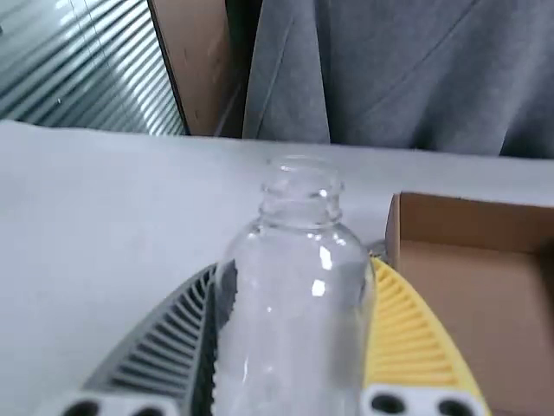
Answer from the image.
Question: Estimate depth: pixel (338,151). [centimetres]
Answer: 47.0 centimetres

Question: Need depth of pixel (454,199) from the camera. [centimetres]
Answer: 31.8 centimetres

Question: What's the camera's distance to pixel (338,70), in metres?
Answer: 0.430 metres

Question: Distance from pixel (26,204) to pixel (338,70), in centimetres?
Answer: 37.7 centimetres

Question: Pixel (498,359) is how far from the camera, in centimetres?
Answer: 27.9 centimetres

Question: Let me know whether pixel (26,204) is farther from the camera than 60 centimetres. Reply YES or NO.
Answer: NO

